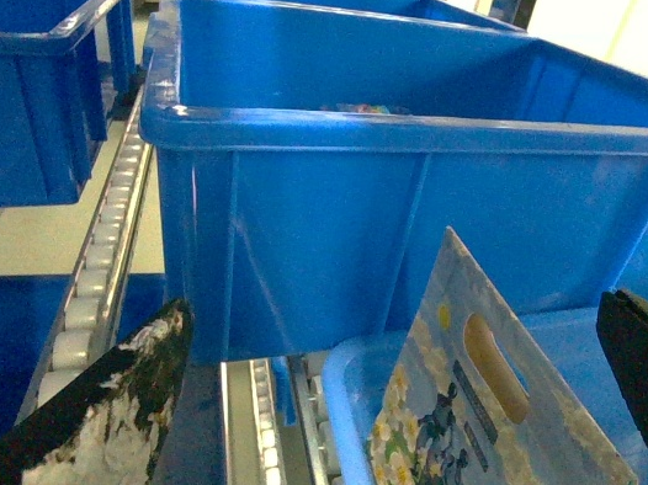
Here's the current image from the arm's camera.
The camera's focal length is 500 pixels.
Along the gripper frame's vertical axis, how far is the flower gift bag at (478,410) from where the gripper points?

Down: 9.4 centimeters

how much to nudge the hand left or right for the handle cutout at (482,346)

Right: 3.8 centimeters

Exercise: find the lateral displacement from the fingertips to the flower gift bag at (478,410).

Right: 3.7 centimeters

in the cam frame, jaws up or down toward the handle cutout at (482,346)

Down

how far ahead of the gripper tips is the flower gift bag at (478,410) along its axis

Roughly 4.7 centimeters

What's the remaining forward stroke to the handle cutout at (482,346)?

Roughly 5.9 centimeters

